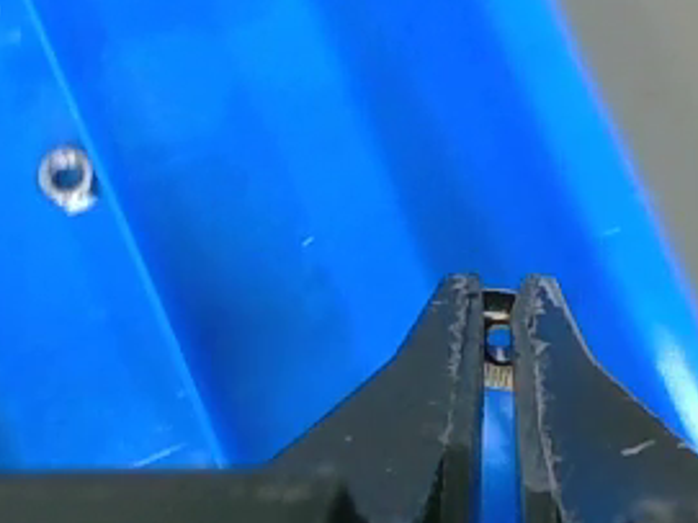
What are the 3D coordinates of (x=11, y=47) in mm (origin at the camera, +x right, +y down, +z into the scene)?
(-84, -54, 263)

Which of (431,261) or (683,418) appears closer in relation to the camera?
(683,418)

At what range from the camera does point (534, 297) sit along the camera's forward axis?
13.2cm

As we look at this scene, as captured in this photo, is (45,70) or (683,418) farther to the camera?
(45,70)

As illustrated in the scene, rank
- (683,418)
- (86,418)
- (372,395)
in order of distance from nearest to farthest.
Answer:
(372,395), (683,418), (86,418)

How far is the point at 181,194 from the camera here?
26.2cm

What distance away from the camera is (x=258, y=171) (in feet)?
0.865

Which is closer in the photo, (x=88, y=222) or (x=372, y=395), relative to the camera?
(x=372, y=395)

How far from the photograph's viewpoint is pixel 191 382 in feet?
0.841

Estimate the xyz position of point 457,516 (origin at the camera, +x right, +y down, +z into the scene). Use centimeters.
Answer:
(0.8, 1.8, 7.4)

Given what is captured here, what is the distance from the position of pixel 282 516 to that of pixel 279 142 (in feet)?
0.764

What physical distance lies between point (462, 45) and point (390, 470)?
0.152 meters

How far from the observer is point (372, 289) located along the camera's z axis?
0.859 ft

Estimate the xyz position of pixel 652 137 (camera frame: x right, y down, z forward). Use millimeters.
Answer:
(86, -35, 275)

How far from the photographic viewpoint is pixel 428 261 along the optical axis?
0.861ft

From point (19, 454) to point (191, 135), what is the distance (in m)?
0.087

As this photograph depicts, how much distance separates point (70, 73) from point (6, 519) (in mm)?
241

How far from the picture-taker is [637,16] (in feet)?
0.912

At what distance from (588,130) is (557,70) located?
1.3 cm

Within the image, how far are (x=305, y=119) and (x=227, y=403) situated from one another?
0.243ft

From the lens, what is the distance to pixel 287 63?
0.874ft

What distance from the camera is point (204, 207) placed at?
0.262m

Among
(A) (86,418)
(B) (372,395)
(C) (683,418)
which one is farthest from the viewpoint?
(A) (86,418)
